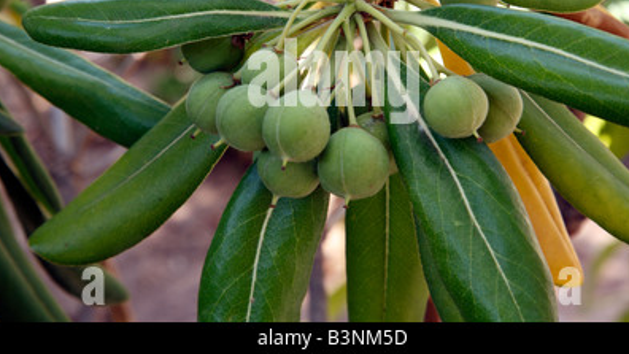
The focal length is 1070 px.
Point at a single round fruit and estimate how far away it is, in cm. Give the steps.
Location: (297, 126)
Edges: (288, 161), (307, 89)
Size in the image = √((307 − 288)² + (161 − 89)²) = 74 px
True size ≈ 1.4 cm
Distance from the camera = focal length × true size ÷ size in the image = 1070 × 1.4 ÷ 74 = 20.2 cm
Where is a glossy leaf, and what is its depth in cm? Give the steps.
Location: (148, 21)
Edges: (24, 27), (288, 11)
Size in the image = √((288 − 24)² + (27 − 11)²) = 264 px
True size ≈ 5.4 cm
Distance from the camera = focal length × true size ÷ size in the image = 1070 × 5.4 ÷ 264 = 21.9 cm
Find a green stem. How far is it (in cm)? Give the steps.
Location: (348, 78)
Edges: (347, 21), (351, 126)
Size in the image = √((351 − 347)² + (126 − 21)²) = 105 px
True size ≈ 2.1 cm
Distance from the camera = focal length × true size ÷ size in the image = 1070 × 2.1 ÷ 105 = 21.4 cm
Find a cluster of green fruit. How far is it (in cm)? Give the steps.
Location: (310, 119)
Edges: (186, 107), (510, 132)
Size in the image = √((510 − 186)² + (132 − 107)²) = 325 px
True size ≈ 6.3 cm
Distance from the camera = focal length × true size ÷ size in the image = 1070 × 6.3 ÷ 325 = 20.7 cm
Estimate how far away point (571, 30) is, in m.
0.200
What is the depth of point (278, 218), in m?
0.225
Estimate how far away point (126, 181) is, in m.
0.238
